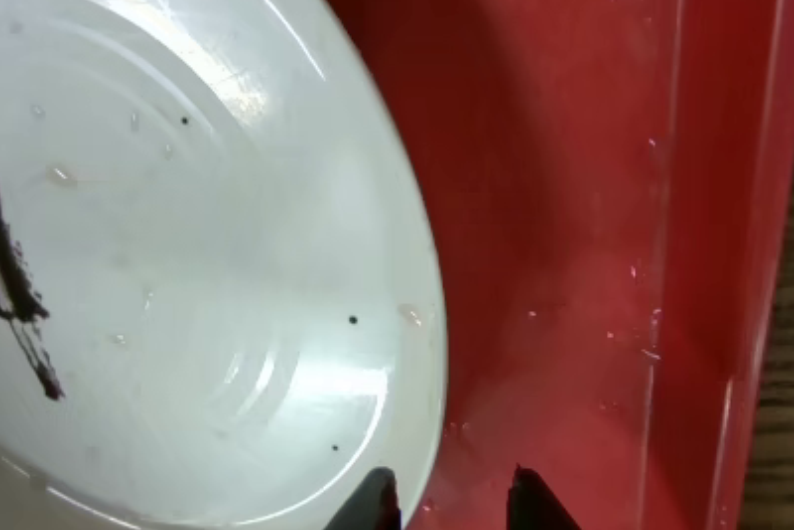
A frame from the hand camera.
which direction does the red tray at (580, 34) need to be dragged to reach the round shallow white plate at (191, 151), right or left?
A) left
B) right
A

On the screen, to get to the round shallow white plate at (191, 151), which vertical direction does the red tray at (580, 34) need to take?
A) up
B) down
B

